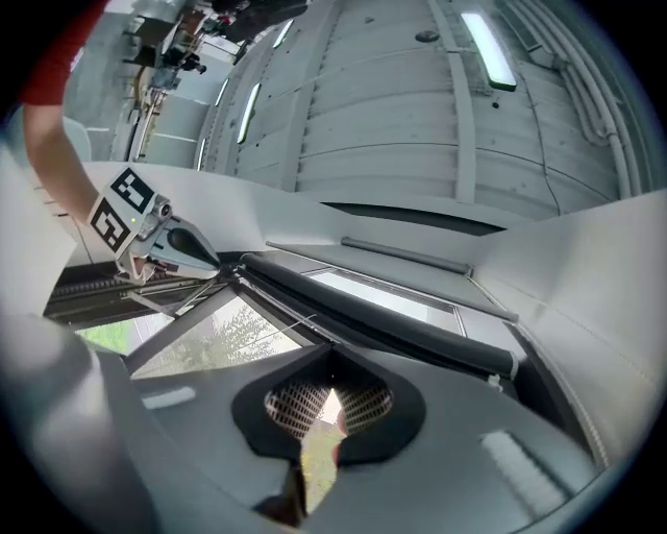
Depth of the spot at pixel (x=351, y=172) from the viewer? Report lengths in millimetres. 1341
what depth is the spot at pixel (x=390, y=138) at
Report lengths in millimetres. 1094
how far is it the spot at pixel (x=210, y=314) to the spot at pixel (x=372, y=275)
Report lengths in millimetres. 474
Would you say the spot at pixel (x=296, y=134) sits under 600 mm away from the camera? no
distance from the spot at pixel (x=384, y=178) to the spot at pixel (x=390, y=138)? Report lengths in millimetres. 387
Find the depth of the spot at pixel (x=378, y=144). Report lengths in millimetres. 1158
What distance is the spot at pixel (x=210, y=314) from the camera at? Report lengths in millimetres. 399
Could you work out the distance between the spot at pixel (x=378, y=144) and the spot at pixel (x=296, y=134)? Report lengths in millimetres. 1038
